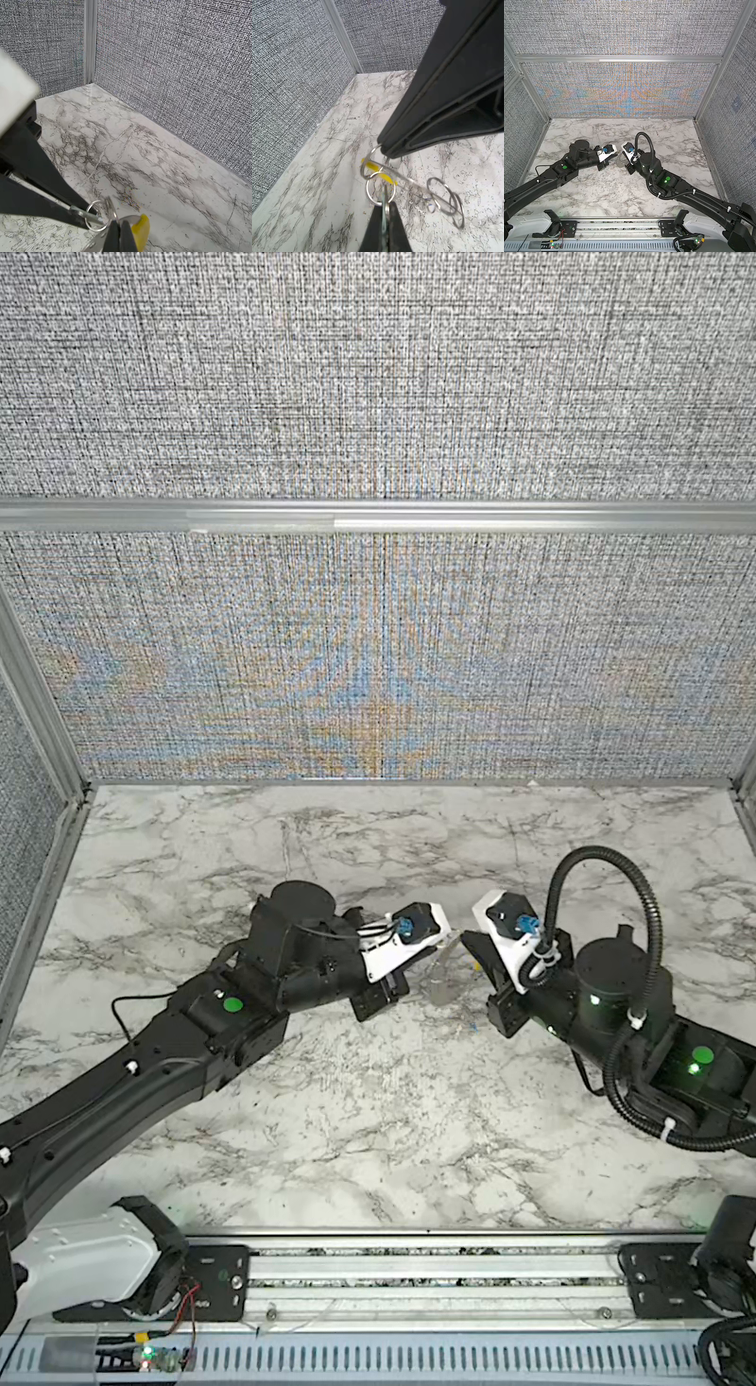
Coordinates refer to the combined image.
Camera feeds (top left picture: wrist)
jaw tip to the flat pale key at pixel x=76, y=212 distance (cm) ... 4
